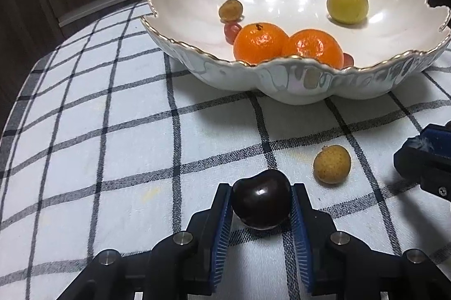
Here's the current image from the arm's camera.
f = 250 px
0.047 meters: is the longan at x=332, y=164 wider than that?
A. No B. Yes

A

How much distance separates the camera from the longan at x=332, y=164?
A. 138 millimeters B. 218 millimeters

A

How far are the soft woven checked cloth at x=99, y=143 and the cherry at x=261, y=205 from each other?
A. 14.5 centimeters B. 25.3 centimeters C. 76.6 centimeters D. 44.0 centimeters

A

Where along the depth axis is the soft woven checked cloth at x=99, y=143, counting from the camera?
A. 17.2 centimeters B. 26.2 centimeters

A

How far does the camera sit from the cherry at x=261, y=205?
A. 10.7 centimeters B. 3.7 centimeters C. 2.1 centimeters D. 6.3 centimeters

A

